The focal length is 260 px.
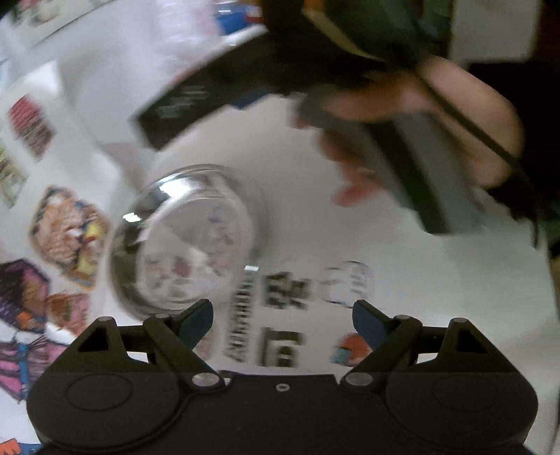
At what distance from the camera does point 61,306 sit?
17.3cm

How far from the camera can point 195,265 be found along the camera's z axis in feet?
0.73

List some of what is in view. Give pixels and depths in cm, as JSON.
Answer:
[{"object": "white worktop", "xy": [403, 266], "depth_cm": 20.0}, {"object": "shiny steel bowl", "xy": [189, 242], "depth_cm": 23.6}]

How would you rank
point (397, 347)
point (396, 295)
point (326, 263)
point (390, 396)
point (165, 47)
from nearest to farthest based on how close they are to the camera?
point (390, 396) → point (397, 347) → point (396, 295) → point (326, 263) → point (165, 47)

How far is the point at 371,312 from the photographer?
0.11m

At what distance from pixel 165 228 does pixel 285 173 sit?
5.28 inches

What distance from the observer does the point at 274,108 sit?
32.4 centimetres

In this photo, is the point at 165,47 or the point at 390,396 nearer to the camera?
the point at 390,396

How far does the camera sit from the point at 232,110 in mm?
339

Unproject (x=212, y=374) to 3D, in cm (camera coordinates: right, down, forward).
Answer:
(-1.8, 3.5, 6.2)

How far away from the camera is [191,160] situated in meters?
0.30

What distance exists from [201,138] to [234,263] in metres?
0.20

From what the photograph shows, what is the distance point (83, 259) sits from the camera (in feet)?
0.68

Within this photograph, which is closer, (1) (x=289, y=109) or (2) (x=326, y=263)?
(2) (x=326, y=263)

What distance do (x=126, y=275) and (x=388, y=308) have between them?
228mm

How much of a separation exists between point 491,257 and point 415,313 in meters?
0.10

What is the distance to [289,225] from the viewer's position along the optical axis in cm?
23.6

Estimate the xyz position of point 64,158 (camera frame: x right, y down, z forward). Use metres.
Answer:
(-0.209, -0.081, 0.178)
